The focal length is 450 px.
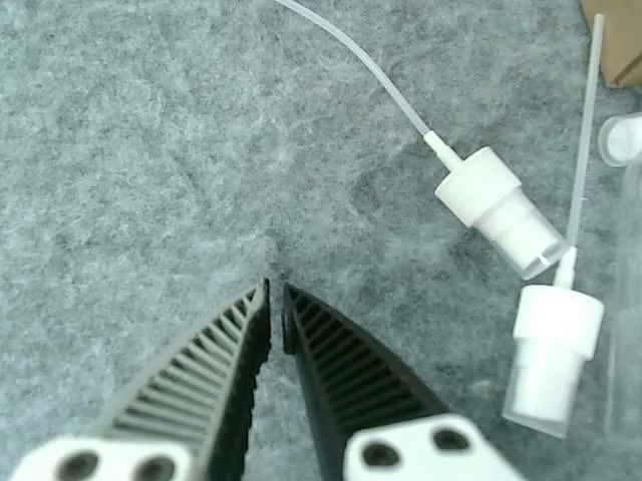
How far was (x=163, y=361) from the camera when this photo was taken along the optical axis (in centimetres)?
10.0

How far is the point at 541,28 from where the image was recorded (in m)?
0.168

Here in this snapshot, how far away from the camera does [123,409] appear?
8.6 cm

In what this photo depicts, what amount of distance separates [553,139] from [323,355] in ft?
0.373

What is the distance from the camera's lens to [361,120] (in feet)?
0.529

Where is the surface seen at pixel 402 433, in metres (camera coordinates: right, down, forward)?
(0.014, 0.032, 0.077)

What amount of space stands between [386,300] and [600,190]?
8.1 cm

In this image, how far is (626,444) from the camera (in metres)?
0.133

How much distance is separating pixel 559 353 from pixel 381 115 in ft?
0.310

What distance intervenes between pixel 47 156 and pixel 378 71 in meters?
0.123

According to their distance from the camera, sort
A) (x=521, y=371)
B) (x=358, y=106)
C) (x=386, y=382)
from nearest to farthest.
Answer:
(x=386, y=382), (x=521, y=371), (x=358, y=106)

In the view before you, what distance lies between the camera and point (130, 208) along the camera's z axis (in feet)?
0.517

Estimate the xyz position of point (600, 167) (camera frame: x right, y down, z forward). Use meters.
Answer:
(0.096, -0.026, 0.155)

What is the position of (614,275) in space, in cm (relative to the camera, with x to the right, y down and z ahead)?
(9.5, 1.0, 14.6)

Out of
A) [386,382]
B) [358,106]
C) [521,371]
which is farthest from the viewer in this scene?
[358,106]

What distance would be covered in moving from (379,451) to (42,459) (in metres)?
0.053

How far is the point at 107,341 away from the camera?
0.485 ft

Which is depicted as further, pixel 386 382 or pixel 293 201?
pixel 293 201

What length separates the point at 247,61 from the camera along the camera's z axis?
0.169 m

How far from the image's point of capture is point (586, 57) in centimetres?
16.5

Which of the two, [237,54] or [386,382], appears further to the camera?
[237,54]

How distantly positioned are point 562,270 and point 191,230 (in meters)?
0.122

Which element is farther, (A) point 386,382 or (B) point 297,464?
(B) point 297,464
